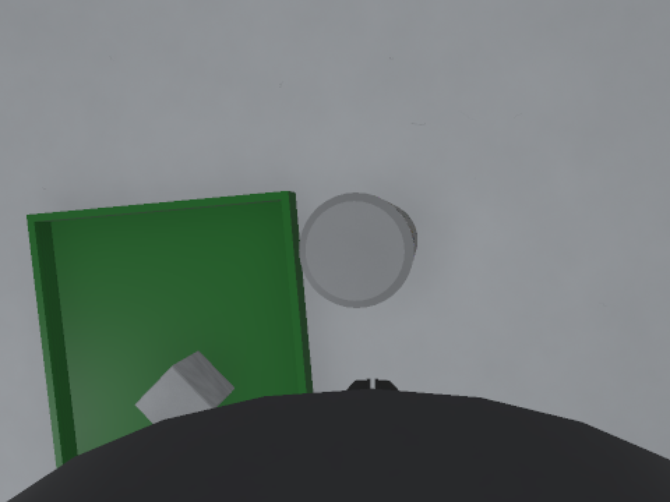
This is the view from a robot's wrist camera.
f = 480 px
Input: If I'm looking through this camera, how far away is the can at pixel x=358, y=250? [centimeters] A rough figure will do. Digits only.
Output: 22
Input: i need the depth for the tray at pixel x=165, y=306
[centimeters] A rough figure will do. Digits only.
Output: 38
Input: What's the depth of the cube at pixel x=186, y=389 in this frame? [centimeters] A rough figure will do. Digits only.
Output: 34
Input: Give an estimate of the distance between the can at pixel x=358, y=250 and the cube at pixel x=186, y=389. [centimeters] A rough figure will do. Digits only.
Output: 19
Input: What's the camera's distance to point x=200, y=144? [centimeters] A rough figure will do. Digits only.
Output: 37
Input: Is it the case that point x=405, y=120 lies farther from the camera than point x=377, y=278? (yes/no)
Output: yes
